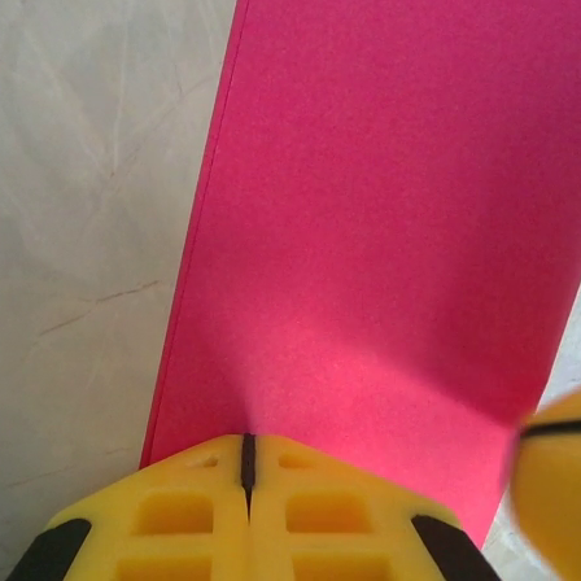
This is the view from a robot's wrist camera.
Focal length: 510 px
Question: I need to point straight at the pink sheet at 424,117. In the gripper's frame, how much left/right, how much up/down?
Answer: Right by 33 mm and up by 57 mm

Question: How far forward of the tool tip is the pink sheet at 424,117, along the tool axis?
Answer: ~29 mm

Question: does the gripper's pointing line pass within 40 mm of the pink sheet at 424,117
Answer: No

